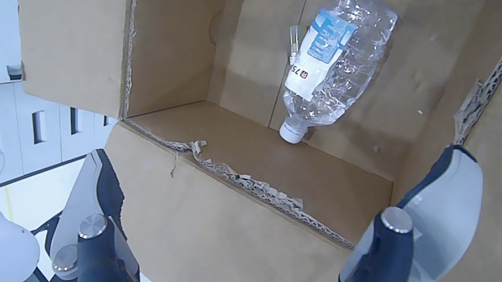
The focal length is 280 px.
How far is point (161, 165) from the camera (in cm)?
28.6
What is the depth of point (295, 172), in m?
0.292
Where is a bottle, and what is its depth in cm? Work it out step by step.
Position in the image: (342, 48)
Endpoints: (297, 52), (366, 88)
Size in the image = √((366 - 297)² + (88 - 52)²) = 78 px
Real size ≈ 8.5 cm
Depth = focal length × real size / size in the image = 280 × 8.5 / 78 = 30.5 cm
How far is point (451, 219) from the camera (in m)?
0.079
